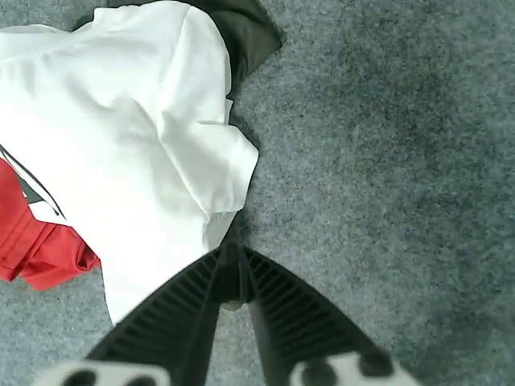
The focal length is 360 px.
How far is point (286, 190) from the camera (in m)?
0.260
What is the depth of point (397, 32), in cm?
24.2
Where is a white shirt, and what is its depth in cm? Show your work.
Pixel: (115, 106)
Endpoints: (43, 185), (228, 68)
Size in the image = sqrt((228 - 43)^2 + (185 - 68)^2) = 219 px
True size: about 12.5 cm
Distance = focal length * true size / size in the image = 360 * 12.5 / 219 = 20.5 cm
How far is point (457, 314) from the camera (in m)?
0.253
